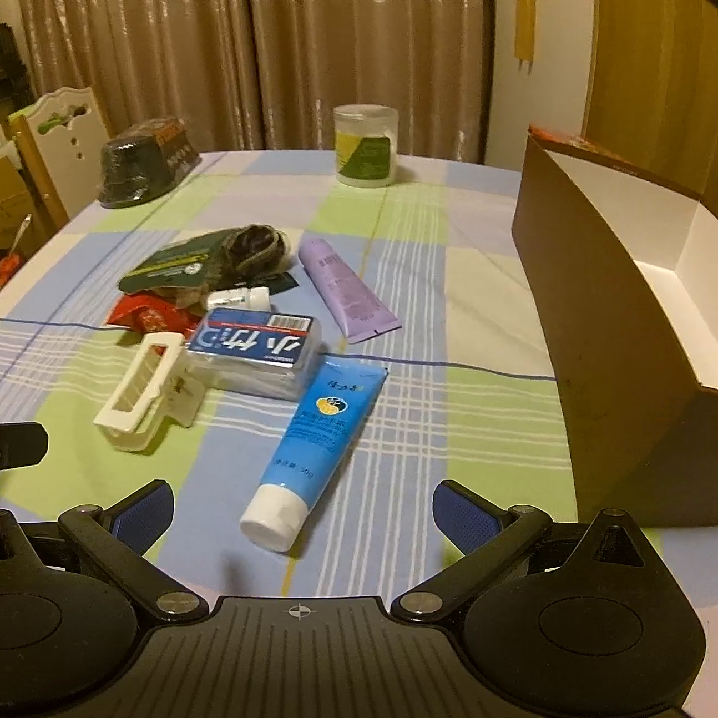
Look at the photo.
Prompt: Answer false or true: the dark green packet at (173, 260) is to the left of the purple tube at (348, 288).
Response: true

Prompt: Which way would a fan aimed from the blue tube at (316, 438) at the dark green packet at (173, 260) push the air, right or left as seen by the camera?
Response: left

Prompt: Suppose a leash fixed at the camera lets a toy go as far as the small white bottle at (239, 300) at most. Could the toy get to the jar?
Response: no

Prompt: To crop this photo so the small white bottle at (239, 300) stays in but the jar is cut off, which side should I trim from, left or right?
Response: right

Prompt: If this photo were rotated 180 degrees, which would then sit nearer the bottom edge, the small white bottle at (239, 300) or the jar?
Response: the jar

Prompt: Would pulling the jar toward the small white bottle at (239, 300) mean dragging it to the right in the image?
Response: no

